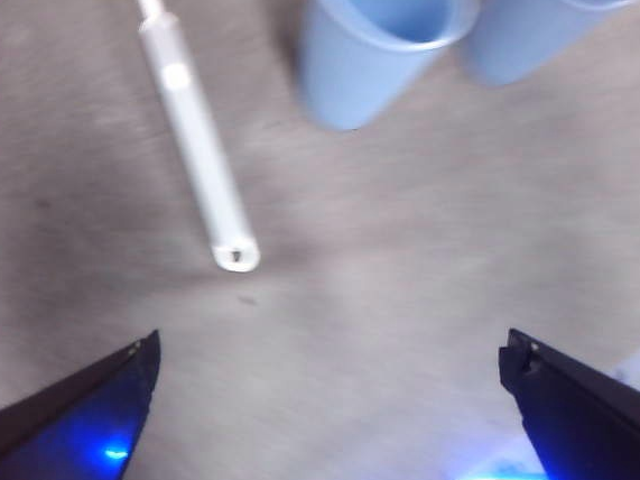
In this image, the depth of the brush handle @ <196, 145> is roughly 0.311 m.
The distance from the camera to the point at <321, 388> is 0.296 m.
Along the camera's viewing axis, the point at <498, 91> is 0.404 m out.
Along the camera's viewing axis, the point at <65, 8> is 0.331 m out.
Measured from the camera, the point at <382, 304> is 0.322 m away.
